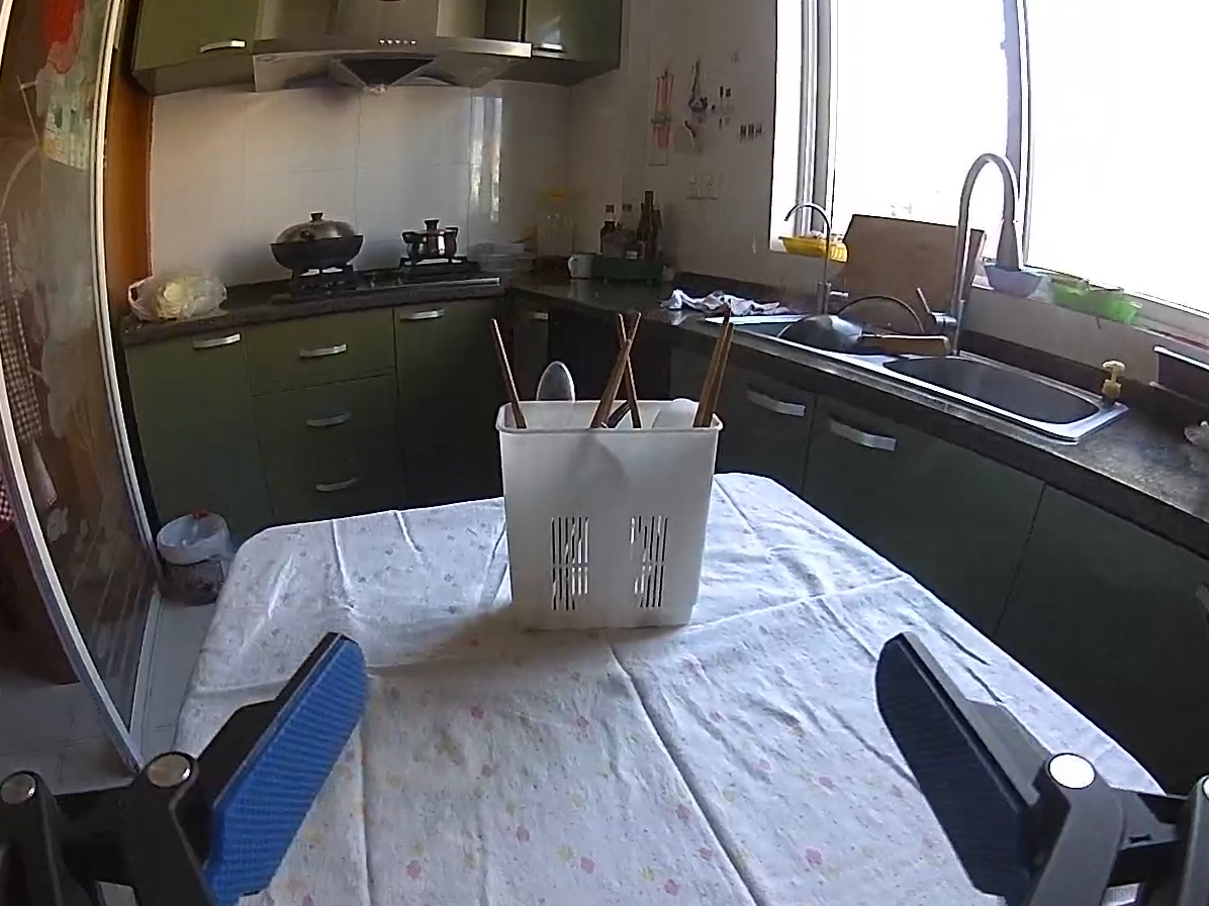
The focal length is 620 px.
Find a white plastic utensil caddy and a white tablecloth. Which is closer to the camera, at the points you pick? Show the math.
White plastic utensil caddy: at (611, 515), depth ≈ 40.9 cm
White tablecloth: at (585, 818), depth ≈ 29.1 cm
Comparison: 29.1 < 40.9
Closer to the camera: white tablecloth
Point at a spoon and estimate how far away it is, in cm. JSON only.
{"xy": [555, 384], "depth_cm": 43.6}
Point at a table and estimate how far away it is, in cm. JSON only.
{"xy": [838, 535], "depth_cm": 59.1}
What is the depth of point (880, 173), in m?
1.442
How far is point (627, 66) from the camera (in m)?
2.014
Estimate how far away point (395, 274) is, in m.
1.954
